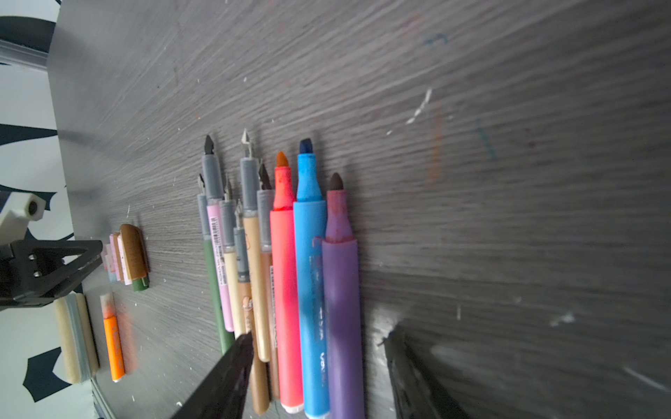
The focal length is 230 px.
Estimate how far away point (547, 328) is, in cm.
6.7
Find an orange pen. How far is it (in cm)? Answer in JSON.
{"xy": [117, 370], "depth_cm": 37.3}
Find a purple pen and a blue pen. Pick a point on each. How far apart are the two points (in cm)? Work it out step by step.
Purple pen: at (339, 248), depth: about 9.3 cm
Blue pen: at (308, 205), depth: about 10.0 cm
Difference across the image: about 2.0 cm
Depth difference = 10.0 - 9.3 = 0.7 cm
Total distance = sqrt(difference across the image^2 + depth difference^2) = sqrt(2.0^2 + 0.7^2) = 2.1 cm
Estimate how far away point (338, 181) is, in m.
0.10
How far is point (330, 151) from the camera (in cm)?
10.6
